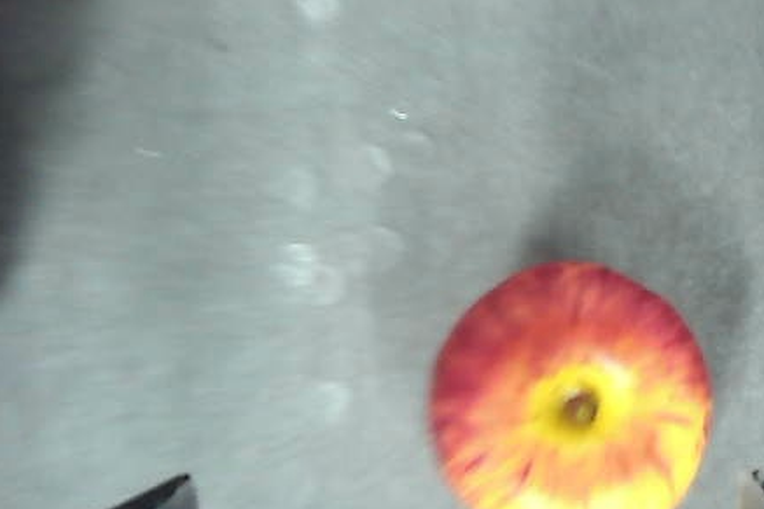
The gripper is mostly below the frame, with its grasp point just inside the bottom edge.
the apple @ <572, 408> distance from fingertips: 2 inches.
